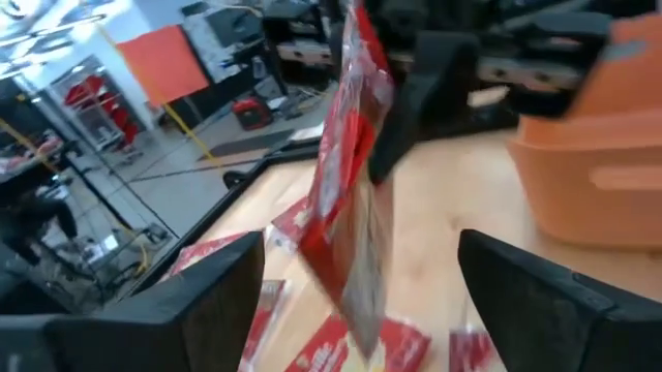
Measured from the camera, the basket at (590, 155) is 0.8 feet away.
Measured from the camera, the spot at (642, 68) is 1.3 feet away.
Measured from the camera, the spot at (548, 190) is 0.9 feet away.
Measured from the camera, the spot at (161, 192) is 12.5 feet away.
Measured from the camera, the spot at (573, 211) is 0.9 feet away.
Measured from the camera, the spot at (102, 216) is 10.6 feet away.
Comparing how far the spot at (99, 127) and the spot at (174, 238) are from the camera, the nearer is the spot at (174, 238).
